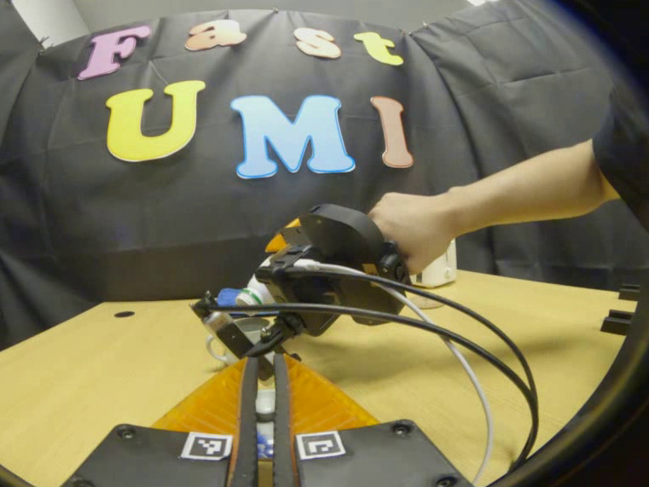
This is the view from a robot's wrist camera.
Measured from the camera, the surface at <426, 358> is 348 millimetres away.
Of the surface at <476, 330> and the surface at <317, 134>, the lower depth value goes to the surface at <476, 330>.
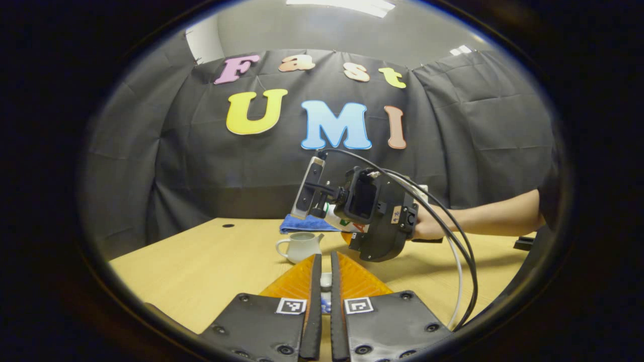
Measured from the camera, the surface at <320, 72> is 810 millimetres away.
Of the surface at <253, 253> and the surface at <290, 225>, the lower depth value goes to the surface at <253, 253>.
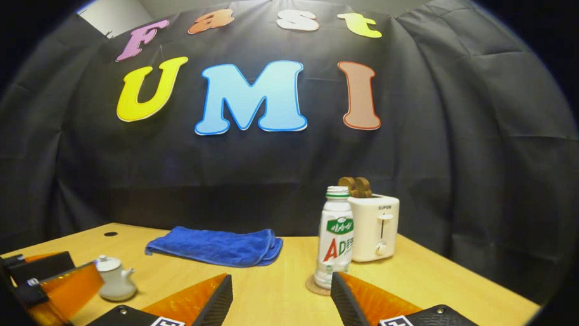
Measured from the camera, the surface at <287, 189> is 611 millimetres away.
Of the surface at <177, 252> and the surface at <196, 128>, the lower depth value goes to the surface at <177, 252>.
